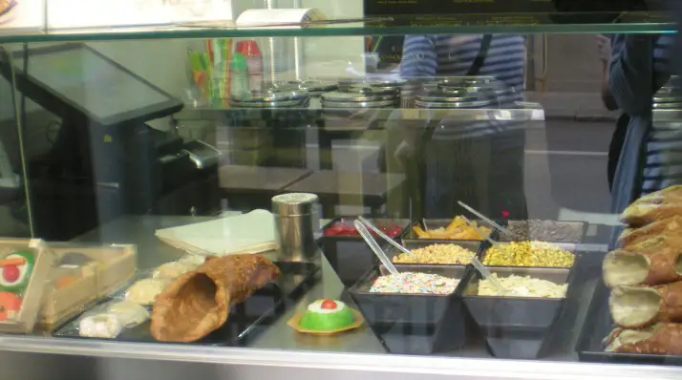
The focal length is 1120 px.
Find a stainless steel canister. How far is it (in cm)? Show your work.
Pixel: (295, 225)
Opposite edges: (294, 193), (297, 261)
Span in the image = √((297 − 294)² + (261 − 193)²) = 68 px
Physical span ≈ 10.4 cm
Distance from the camera = focal length × physical span ÷ span in the image = 1120 × 10.4 ÷ 68 = 171.3 cm
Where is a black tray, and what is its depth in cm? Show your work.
Pixel: (238, 315)
Opposite edges: (53, 334), (314, 283)
Span in the image = √((314 − 53)² + (334 − 283)²) = 266 px
Physical span ≈ 36.4 cm
Distance from the camera = focal length × physical span ÷ span in the image = 1120 × 36.4 ÷ 266 = 153.3 cm
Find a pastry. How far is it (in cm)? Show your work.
Pixel: (208, 296)
Opposite edges: (151, 331), (268, 260)
Span in the image = √((268 − 151)² + (331 − 260)²) = 137 px
Physical span ≈ 18.6 cm
Distance from the camera = focal length × physical span ÷ span in the image = 1120 × 18.6 ÷ 137 = 152.1 cm
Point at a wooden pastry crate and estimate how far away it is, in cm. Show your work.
Pixel: (84, 280)
Opposite edges: (38, 315), (134, 245)
Span in the image = √((134 − 38)² + (315 − 245)²) = 119 px
Physical span ≈ 16.8 cm
Distance from the camera = focal length × physical span ÷ span in the image = 1120 × 16.8 ÷ 119 = 158.1 cm
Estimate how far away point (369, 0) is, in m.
1.482
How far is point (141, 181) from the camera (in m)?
1.945
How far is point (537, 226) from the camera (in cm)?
165.6
